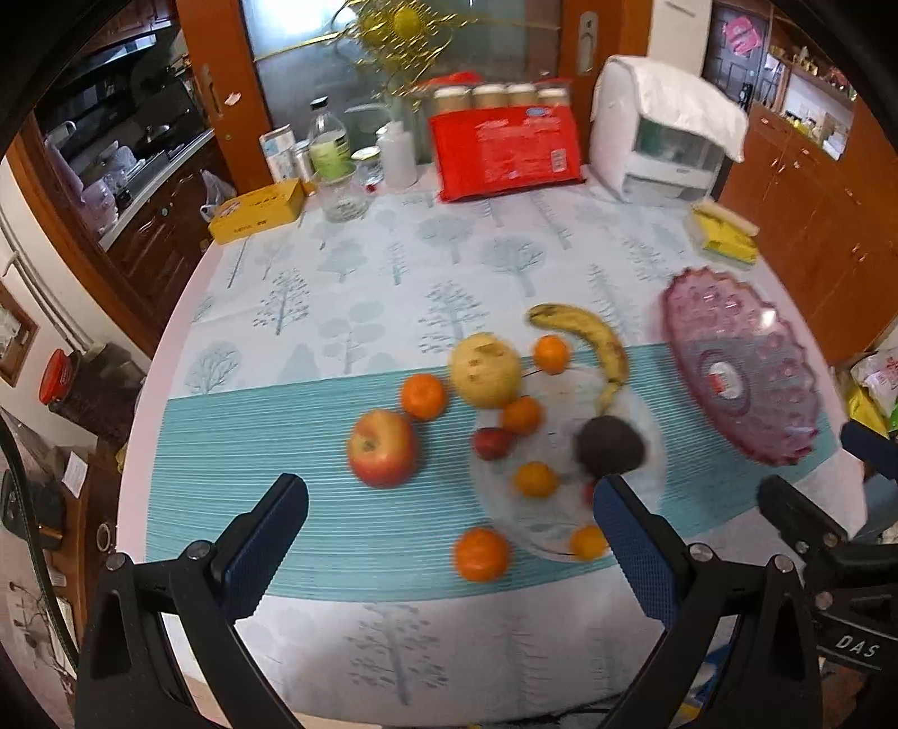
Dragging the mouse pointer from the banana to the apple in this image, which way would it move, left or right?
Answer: Left
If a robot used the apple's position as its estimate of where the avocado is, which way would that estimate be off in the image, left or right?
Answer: Left
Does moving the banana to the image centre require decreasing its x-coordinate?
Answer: Yes
